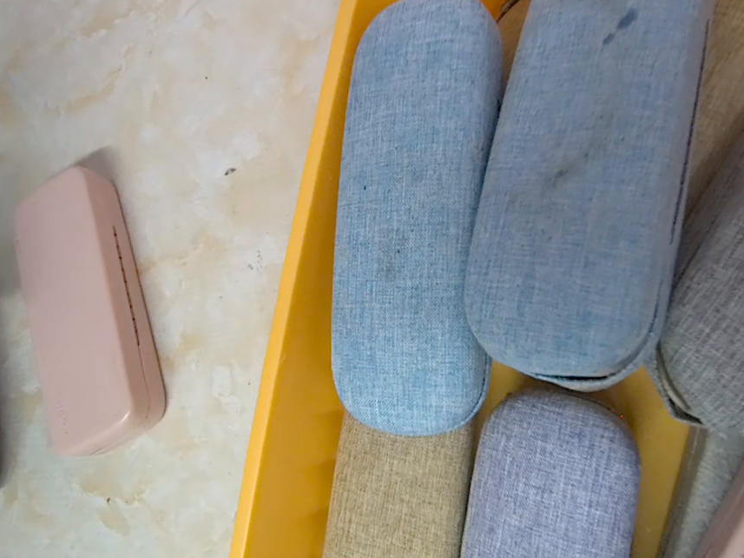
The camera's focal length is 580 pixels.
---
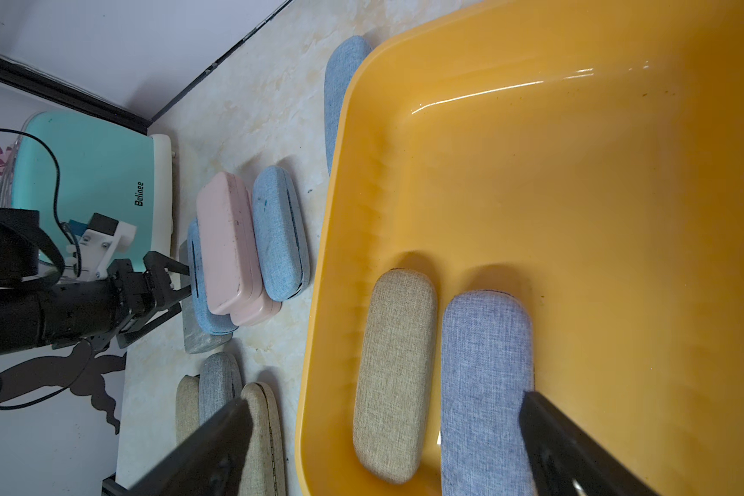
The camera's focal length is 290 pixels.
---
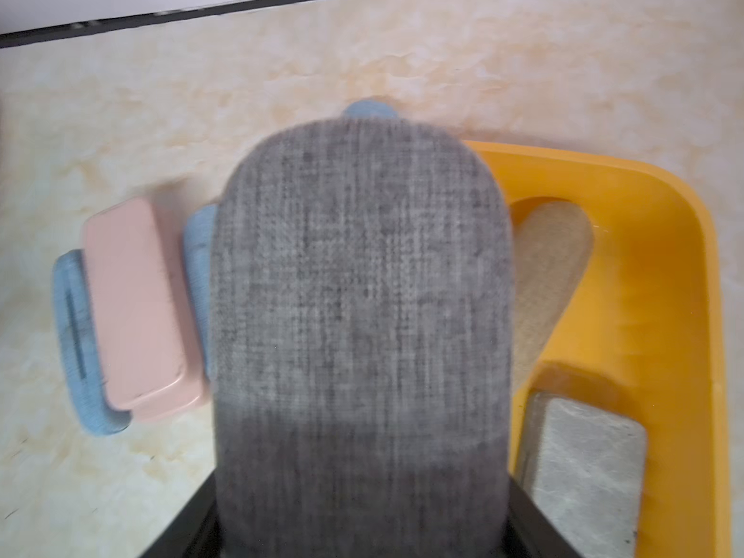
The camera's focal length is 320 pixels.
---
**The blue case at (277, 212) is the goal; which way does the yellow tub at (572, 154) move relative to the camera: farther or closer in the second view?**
Farther.

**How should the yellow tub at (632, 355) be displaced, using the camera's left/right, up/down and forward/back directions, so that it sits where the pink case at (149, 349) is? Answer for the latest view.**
Left: 15.3 inches, then up: 0.2 inches, then back: 0.1 inches.

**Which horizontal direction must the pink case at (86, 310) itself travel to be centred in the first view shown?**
Right.

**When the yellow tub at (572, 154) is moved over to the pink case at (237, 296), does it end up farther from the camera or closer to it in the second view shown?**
Farther.

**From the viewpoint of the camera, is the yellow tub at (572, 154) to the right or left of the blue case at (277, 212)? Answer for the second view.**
Right.

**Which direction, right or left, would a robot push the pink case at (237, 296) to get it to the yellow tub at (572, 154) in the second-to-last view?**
Right.

